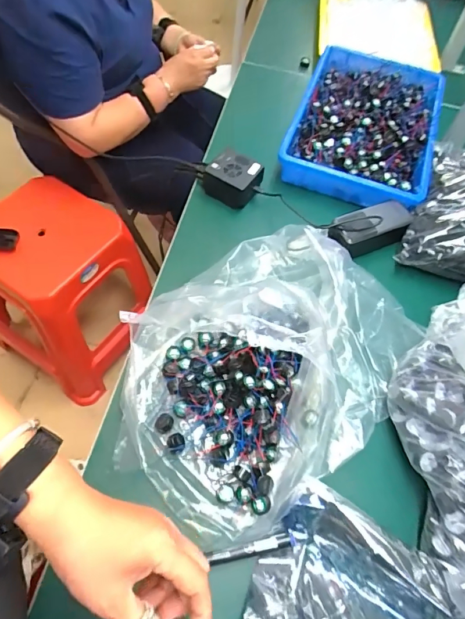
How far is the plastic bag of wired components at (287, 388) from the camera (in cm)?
54.7
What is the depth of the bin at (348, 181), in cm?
80.1
